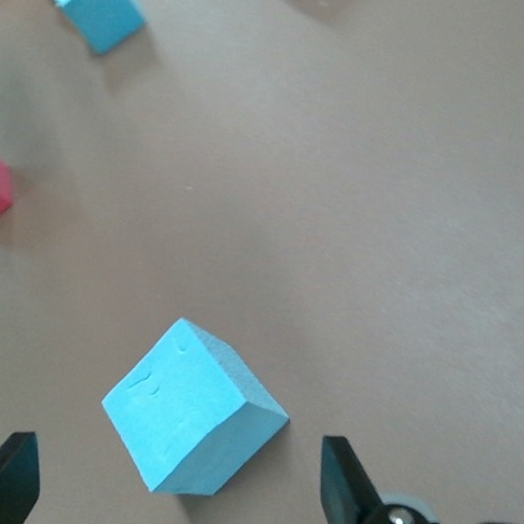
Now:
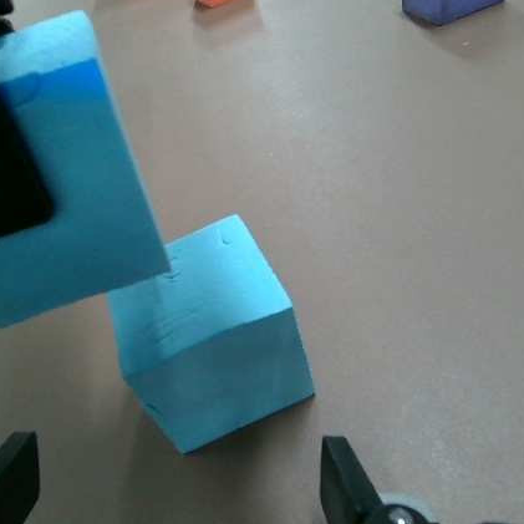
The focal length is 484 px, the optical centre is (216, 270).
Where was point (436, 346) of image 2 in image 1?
[365, 351]
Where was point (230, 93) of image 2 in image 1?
[130, 120]
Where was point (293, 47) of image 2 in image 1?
[169, 45]
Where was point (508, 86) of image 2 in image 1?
[370, 53]
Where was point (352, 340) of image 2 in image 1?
[304, 362]
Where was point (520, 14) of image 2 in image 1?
out of view
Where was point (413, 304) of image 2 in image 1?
[341, 316]
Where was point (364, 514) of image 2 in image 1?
on the gripper
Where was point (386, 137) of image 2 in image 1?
[280, 142]
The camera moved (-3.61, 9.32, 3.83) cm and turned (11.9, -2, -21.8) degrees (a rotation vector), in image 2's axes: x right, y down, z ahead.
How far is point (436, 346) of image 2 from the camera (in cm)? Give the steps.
In image 1: (365, 351)
Lens distortion: small
With the camera's turn undone = (365, 351) rotated by (-11.9, 2, 21.8) degrees = (330, 517)
Parallax in y = 517 - 346 = 171 px
Pixels from centre = 517 - 270 = 247 px
Depth = (focal length · move down - pixels from centre · move ahead) / parallax = (484 · 9.32 - 247 · 3.83) / 171 = (4510.88 - 946.01) / 171 = 3564.87 / 171 = 20.8 cm
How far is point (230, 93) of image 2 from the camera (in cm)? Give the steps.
In image 1: (130, 120)
Lens distortion: small
With the camera's turn undone = (130, 120) rotated by (-11.9, 2, 21.8) degrees = (191, 206)
Parallax in y = 206 - 93 = 113 px
Pixels from centre = 206 - 270 = -64 px
Depth = (focal length · move down - pixels from centre · move ahead) / parallax = (484 · 9.32 - (-64) · 3.83) / 113 = (4510.88 - (-245.12)) / 113 = 4756 / 113 = 42.1 cm
